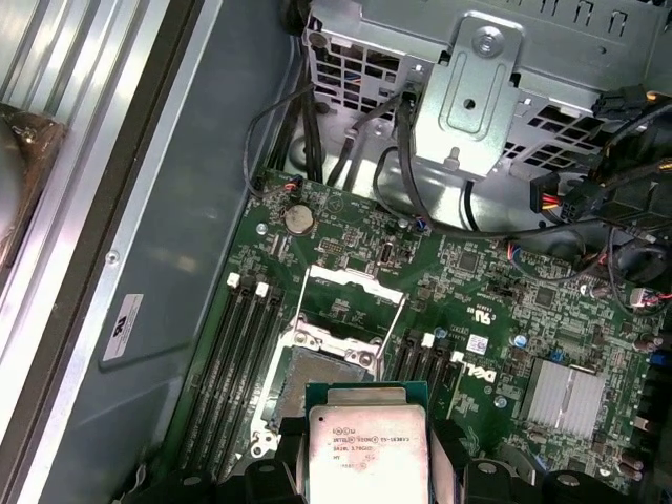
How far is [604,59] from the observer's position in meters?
0.220

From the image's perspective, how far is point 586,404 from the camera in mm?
272

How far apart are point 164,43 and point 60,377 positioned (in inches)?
4.96

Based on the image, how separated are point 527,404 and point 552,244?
11.7 cm

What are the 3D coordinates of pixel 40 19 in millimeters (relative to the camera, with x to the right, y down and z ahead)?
(-242, -195, 337)

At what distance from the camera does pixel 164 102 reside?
153 mm

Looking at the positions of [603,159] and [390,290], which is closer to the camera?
[603,159]

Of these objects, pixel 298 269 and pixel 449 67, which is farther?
pixel 298 269

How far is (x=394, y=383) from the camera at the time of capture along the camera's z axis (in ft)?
0.518

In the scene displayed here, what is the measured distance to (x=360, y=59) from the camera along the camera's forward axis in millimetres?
242

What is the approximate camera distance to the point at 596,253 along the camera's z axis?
29.0 cm

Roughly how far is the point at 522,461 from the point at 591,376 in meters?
0.092

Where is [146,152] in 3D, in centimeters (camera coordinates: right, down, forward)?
(-6.9, -3.8, 15.0)

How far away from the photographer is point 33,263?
31.9cm

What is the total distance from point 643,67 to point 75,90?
39.2 centimetres

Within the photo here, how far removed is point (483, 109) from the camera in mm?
218
